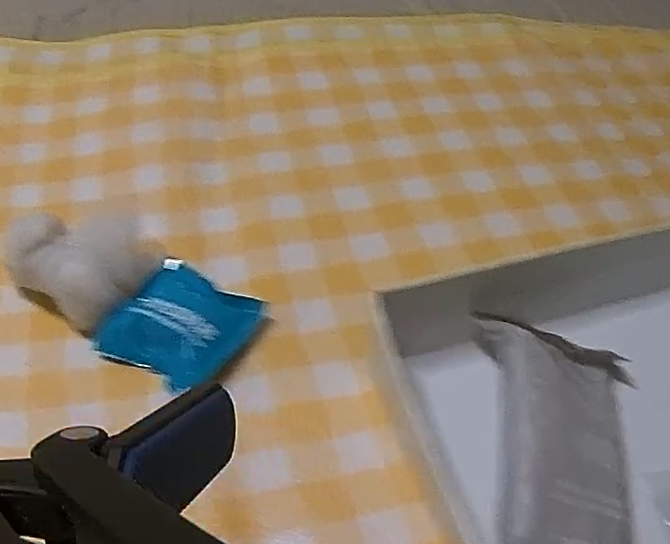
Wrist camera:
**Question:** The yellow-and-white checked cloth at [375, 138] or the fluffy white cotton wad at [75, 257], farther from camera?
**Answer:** the yellow-and-white checked cloth

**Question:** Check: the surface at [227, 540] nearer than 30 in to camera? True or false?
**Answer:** true

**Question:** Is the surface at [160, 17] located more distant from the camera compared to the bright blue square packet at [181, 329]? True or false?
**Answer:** true

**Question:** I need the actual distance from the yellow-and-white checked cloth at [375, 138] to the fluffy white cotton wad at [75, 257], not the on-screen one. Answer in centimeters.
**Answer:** 21.0 cm

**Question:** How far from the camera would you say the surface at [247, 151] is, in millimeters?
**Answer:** 443 mm

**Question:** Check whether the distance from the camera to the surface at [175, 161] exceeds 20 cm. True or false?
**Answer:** true

